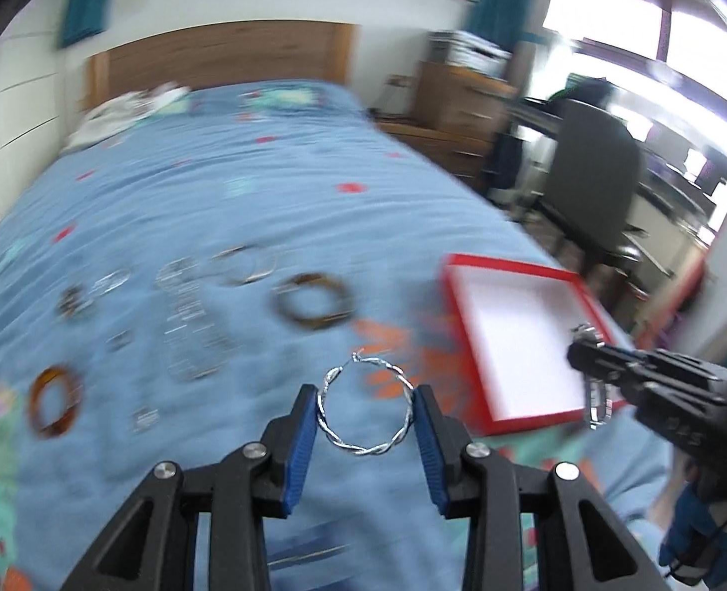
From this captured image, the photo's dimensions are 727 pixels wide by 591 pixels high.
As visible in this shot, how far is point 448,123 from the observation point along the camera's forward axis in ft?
5.038

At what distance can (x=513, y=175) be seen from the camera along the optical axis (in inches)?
62.42

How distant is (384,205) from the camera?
1.617ft

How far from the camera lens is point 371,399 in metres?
0.240

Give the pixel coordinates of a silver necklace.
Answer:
[192,336]

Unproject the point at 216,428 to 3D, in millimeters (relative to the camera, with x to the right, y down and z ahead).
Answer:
(-113, 100, 200)

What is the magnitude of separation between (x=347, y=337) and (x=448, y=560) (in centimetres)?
21.2

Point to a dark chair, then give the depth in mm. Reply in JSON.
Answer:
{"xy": [596, 176], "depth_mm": 746}

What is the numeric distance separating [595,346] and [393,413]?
0.161m

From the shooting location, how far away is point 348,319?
0.298m

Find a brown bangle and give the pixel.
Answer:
[314,301]

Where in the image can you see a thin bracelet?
(247,271)

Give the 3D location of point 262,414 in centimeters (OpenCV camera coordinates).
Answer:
(-7.9, 9.1, 21.6)

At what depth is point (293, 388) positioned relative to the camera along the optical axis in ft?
0.771

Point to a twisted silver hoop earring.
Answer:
[362,448]

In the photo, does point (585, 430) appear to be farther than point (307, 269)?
No

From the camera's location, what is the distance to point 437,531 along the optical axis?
0.168 m

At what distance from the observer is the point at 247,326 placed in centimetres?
27.1

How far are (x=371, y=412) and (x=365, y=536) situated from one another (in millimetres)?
99

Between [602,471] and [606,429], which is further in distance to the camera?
[606,429]

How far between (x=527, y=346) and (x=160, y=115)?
147.8 centimetres

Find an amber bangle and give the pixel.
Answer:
(54, 408)

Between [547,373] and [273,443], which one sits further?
[547,373]
